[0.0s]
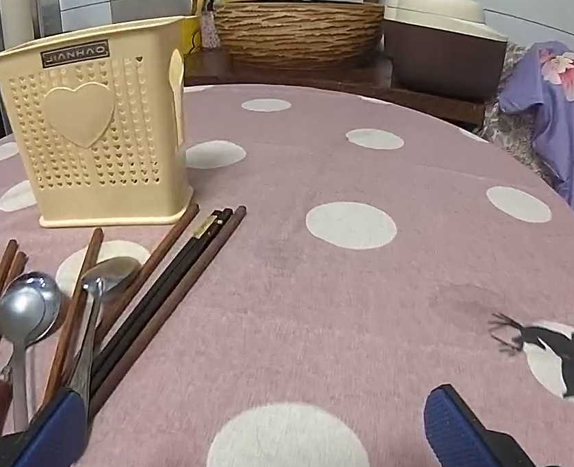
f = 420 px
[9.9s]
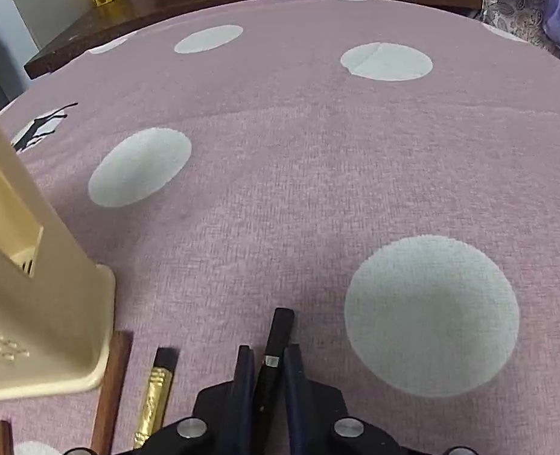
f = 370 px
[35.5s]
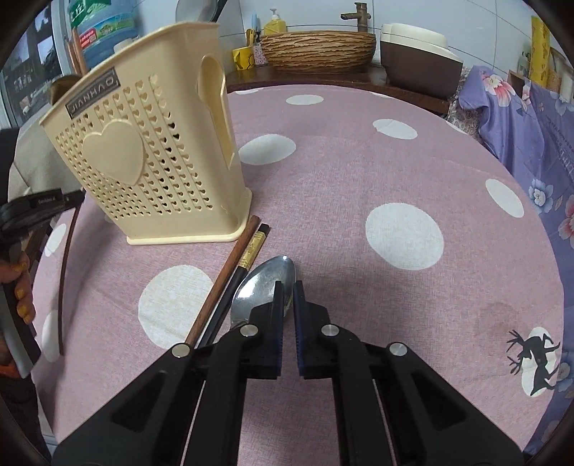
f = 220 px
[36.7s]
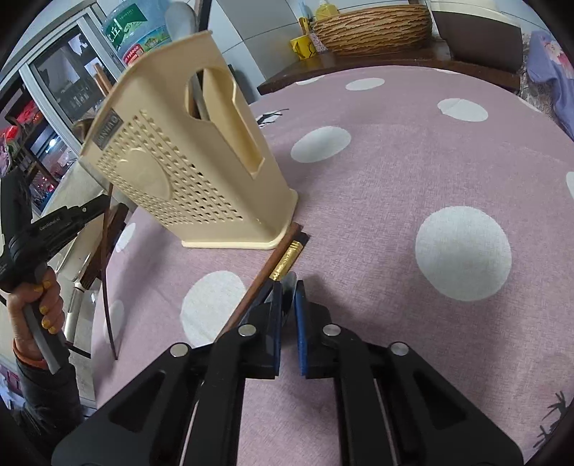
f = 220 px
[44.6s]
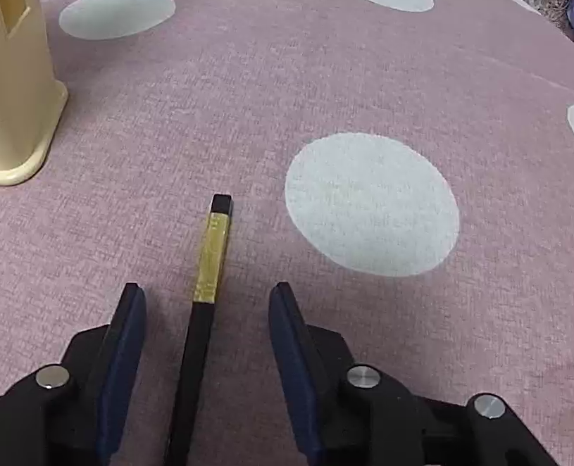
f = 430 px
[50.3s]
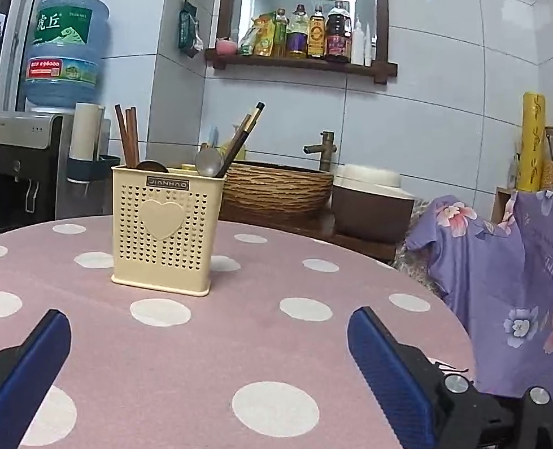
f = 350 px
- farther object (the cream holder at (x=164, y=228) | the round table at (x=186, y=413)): The cream holder
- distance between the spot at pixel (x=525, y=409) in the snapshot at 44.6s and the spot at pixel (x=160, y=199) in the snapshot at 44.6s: 15 centimetres
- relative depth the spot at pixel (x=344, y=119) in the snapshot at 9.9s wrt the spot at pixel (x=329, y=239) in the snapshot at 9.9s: 5 centimetres
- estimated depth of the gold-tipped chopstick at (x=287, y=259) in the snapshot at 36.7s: 15 centimetres
